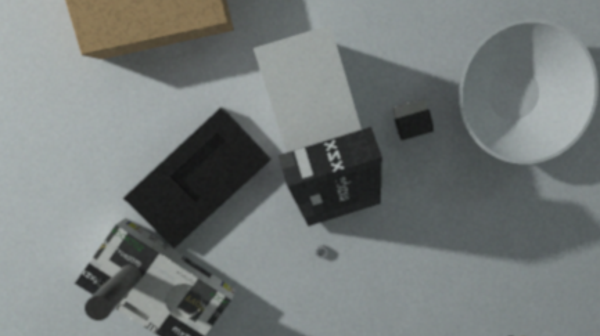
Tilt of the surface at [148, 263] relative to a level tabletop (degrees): 0
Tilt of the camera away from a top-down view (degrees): 7
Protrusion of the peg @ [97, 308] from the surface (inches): 2.6
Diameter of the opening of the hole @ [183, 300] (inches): 1.1
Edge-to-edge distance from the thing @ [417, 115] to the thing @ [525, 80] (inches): 1.1
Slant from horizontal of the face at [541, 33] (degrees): 48
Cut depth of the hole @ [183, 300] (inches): 0.2
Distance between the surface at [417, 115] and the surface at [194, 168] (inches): 7.0
